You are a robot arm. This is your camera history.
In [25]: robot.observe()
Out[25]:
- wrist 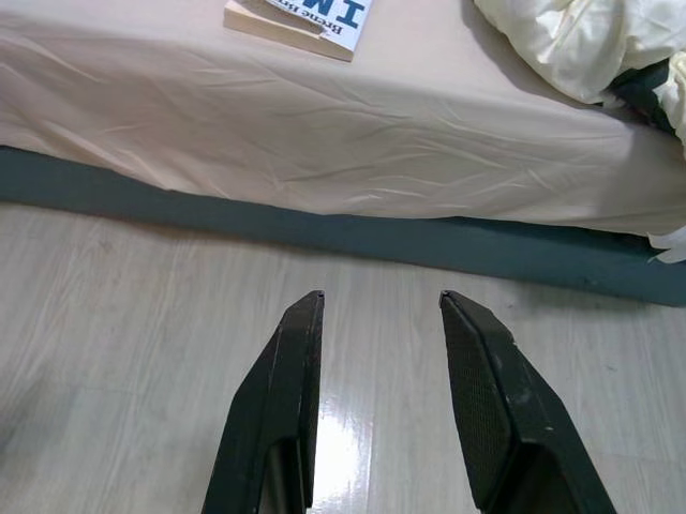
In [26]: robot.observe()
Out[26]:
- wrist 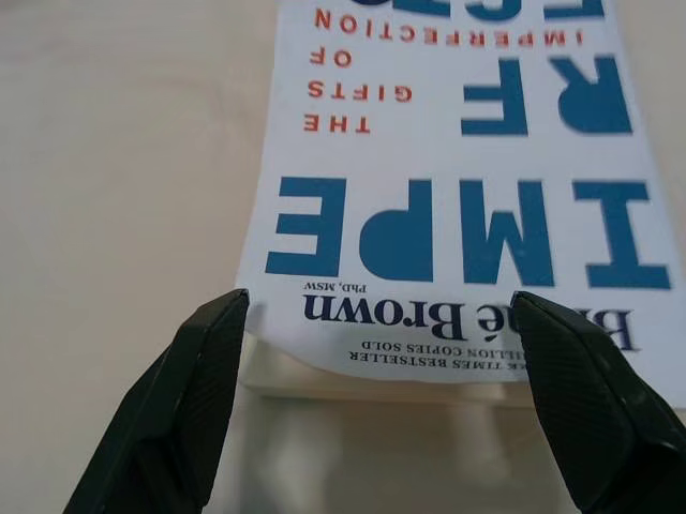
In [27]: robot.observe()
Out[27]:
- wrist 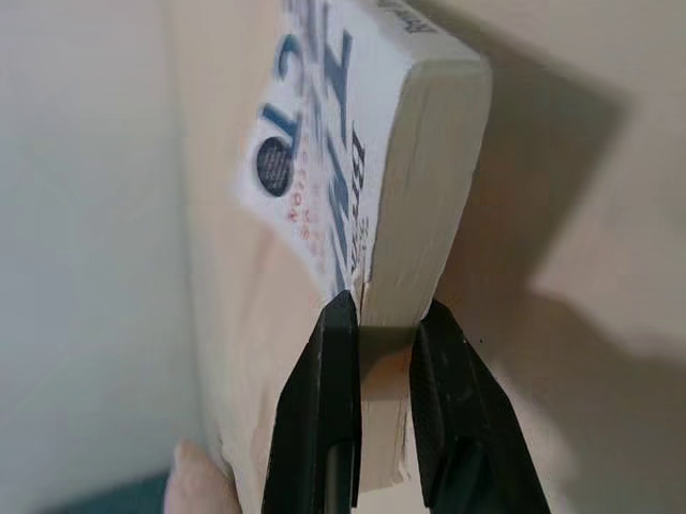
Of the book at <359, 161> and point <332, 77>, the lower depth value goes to the book at <359, 161>.
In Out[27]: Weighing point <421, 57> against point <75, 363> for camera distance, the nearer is point <421, 57>.
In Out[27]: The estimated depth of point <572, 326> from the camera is 3.4 inches.
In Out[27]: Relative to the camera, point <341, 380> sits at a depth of 2.8 inches.
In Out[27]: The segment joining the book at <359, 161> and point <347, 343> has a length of 1.3 inches.
